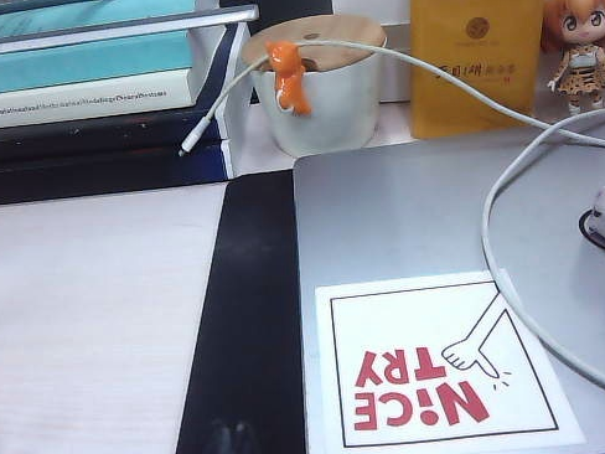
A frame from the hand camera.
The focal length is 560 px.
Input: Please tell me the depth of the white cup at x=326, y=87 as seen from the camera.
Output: around 379 millimetres
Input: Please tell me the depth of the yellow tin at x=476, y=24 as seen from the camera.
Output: around 373 millimetres
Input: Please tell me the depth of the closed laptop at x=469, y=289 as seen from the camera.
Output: around 269 millimetres
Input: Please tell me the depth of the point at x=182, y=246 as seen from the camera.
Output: around 363 millimetres
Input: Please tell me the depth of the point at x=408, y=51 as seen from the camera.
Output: around 442 millimetres
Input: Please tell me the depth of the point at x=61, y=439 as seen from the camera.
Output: around 255 millimetres
